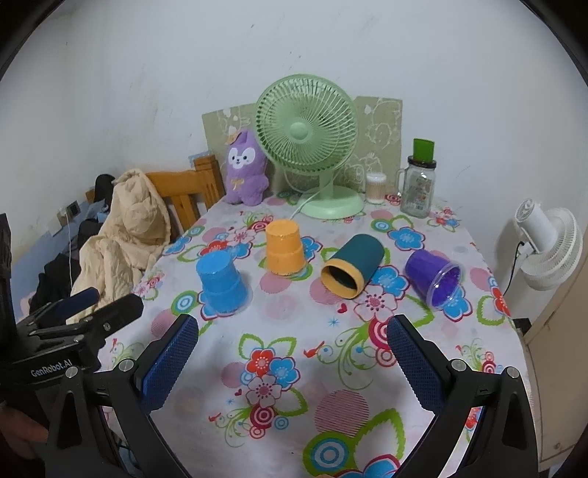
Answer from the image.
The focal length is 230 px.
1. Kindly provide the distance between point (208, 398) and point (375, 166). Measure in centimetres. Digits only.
65.4
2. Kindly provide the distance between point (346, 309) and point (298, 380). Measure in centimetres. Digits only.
12.5
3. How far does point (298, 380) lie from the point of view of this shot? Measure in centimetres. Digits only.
23.4
